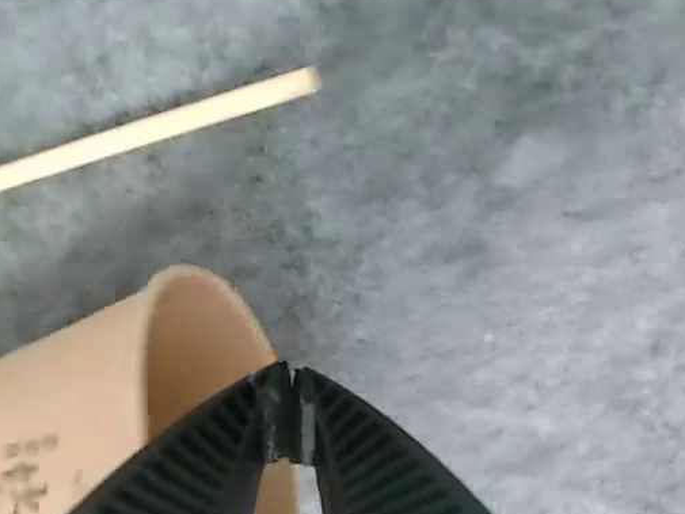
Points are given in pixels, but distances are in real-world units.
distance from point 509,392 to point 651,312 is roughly 4 cm
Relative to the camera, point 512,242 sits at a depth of 16 cm.
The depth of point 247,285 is 16 cm.
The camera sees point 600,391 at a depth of 18 cm.
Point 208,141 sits 15 cm from the camera.
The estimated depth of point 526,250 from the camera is 16 cm.
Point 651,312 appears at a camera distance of 17 cm.
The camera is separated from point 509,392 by 18 cm.
